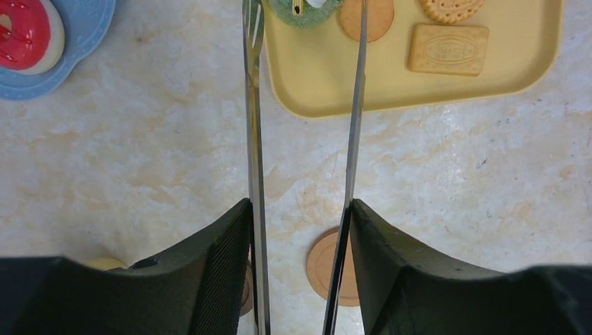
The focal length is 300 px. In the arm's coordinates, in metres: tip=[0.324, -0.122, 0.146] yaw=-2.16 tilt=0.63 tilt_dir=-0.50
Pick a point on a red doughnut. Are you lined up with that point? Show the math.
Red doughnut: at (31, 40)
Spot straight below the gripper: (310, 155)
Error right in the picture ≈ -0.213 m
Error up in the picture ≈ 0.094 m
Picture right, in the arm's axes = (cos(yaw), sin(yaw)) = (cos(-2.16), sin(-2.16)) = (-0.556, -0.831)
Picture up, in the arm's axes = (-sin(yaw), cos(yaw)) = (0.831, -0.556)
Move = error right · picture right + error up · picture up = -0.213 · (-0.556, -0.831) + 0.094 · (0.831, -0.556) = (0.197, 0.125) m
Target = tip + move = (0.324, -0.122) + (0.197, 0.125) = (0.521, 0.003) m
Distance to move = √(0.197² + 0.125²) = 0.233 m
Lined up (within 0.02 m)? 0.233 ≥ 0.02, so no
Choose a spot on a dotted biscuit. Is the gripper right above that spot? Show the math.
Dotted biscuit: at (379, 15)
Spot straight below the gripper: (310, 155)
Error right in the picture ≈ 0.052 m
Error up in the picture ≈ 0.113 m
Picture right, in the arm's axes = (cos(yaw), sin(yaw)) = (cos(-2.16), sin(-2.16)) = (-0.556, -0.831)
Picture up, in the arm's axes = (-sin(yaw), cos(yaw)) = (0.831, -0.556)
Move = error right · picture right + error up · picture up = 0.052 · (-0.556, -0.831) + 0.113 · (0.831, -0.556) = (0.065, -0.106) m
Target = tip + move = (0.324, -0.122) + (0.065, -0.106) = (0.389, -0.228) m
Distance to move = √(0.065² + (-0.106)²) = 0.124 m
Lined up (within 0.02 m)? 0.124 ≥ 0.02, so no
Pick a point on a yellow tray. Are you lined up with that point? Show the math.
Yellow tray: at (311, 54)
Spot straight below the gripper: (310, 155)
Error right in the picture ≈ 0.000 m
Error up in the picture ≈ 0.087 m
Picture right, in the arm's axes = (cos(yaw), sin(yaw)) = (cos(-2.16), sin(-2.16)) = (-0.556, -0.831)
Picture up, in the arm's axes = (-sin(yaw), cos(yaw)) = (0.831, -0.556)
Move = error right · picture right + error up · picture up = 0.000 · (-0.556, -0.831) + 0.087 · (0.831, -0.556) = (0.072, -0.048) m
Target = tip + move = (0.324, -0.122) + (0.072, -0.048) = (0.396, -0.170) m
Distance to move = √(0.072² + (-0.048)²) = 0.087 m
Lined up (within 0.02 m)? 0.087 ≥ 0.02, so no
